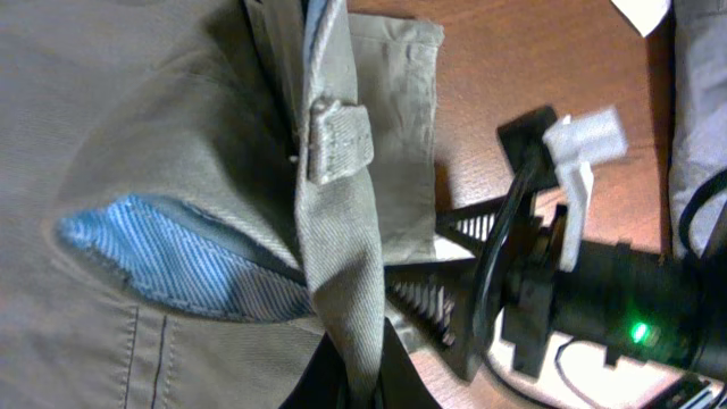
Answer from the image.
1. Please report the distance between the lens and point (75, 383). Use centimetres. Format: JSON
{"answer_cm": 23.1}
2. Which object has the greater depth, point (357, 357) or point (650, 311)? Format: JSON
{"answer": "point (650, 311)"}
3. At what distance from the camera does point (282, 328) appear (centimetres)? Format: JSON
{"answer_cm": 27.4}
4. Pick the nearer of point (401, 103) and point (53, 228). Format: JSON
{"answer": "point (53, 228)"}
